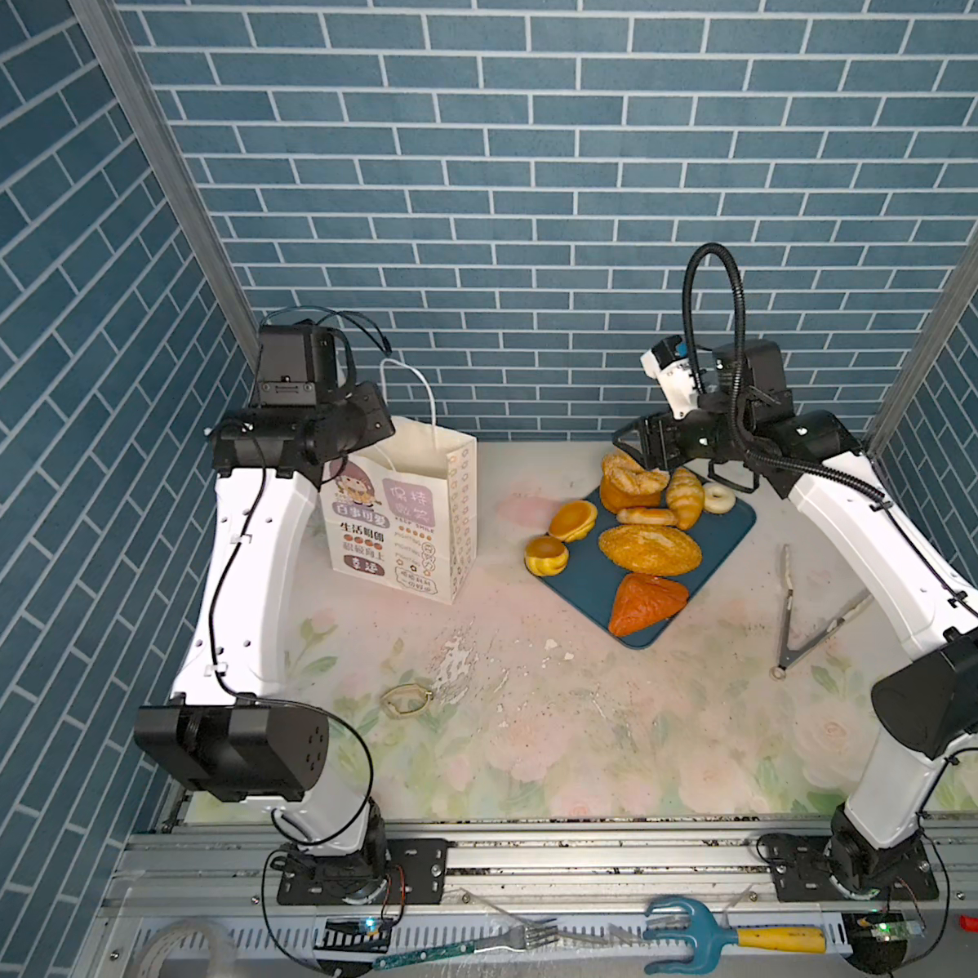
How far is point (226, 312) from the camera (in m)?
1.018
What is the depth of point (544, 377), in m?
1.164
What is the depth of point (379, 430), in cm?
67.3
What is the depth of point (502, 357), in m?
1.121
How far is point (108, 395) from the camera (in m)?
0.746
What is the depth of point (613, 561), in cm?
103.6
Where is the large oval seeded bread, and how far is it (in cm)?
(625, 549), 101.9 cm
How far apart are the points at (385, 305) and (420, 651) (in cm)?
59.2
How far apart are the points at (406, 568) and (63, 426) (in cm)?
45.9
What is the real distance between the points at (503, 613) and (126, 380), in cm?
62.0
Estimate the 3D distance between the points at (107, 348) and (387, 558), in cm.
45.4
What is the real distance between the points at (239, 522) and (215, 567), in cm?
3.8
